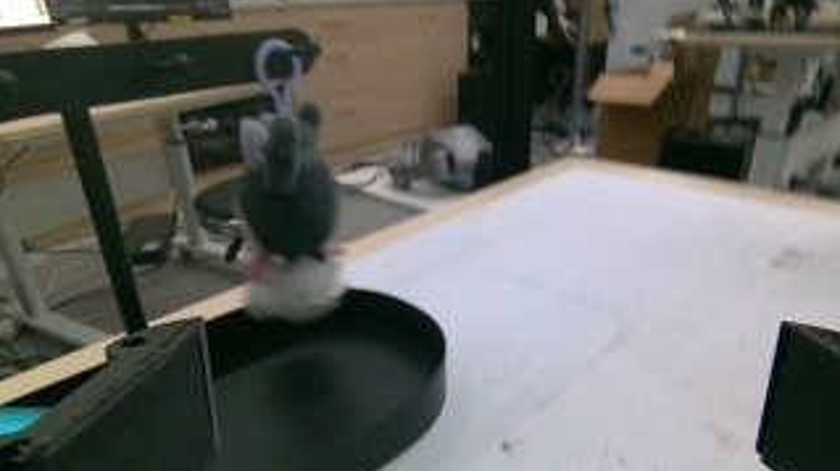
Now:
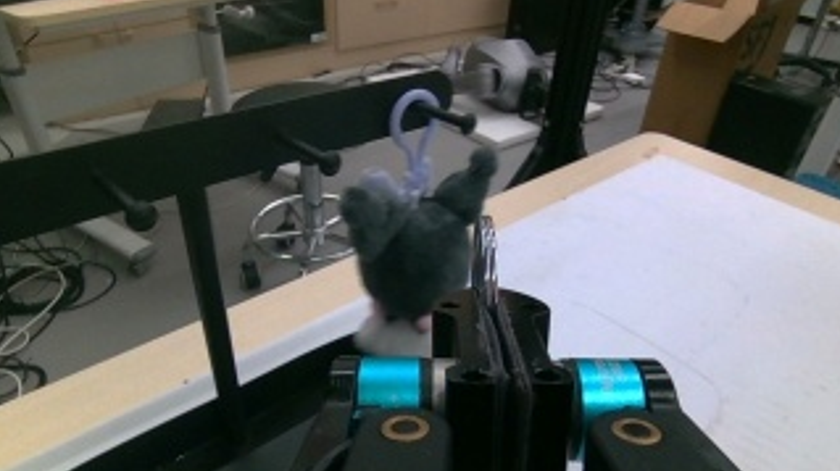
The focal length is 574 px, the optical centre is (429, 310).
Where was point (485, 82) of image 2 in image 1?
[440, 166]
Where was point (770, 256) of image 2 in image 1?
[673, 224]
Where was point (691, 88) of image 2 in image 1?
[629, 148]
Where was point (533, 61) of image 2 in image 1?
[482, 144]
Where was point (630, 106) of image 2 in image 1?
hidden
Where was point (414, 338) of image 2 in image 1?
[309, 270]
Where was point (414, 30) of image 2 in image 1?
[372, 133]
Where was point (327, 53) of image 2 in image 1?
hidden
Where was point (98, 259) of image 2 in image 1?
hidden
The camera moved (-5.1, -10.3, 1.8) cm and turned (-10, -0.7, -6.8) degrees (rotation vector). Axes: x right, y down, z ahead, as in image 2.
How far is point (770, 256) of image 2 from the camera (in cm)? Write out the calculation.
Same point in image 1: (673, 224)
Lens distortion: small
Corrected for the turn = (673, 224) rotated by (10, 0.7, 6.8) degrees = (706, 149)
Parallax in y = 149 - 256 = -107 px
Pixels from centre = 149 - 310 = -161 px
Depth = (focal length · move down - pixels from centre · move ahead) / parallax = (574 · (-10.3) - (-161) · 1.8) / (-107) = (-5912.2 - (-289.8)) / (-107) = -5622.4 / (-107) = 52.5 cm
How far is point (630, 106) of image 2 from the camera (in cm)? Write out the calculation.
Same point in image 1: hidden, so can't triangulate
Estimated depth ≈ 271.1 cm
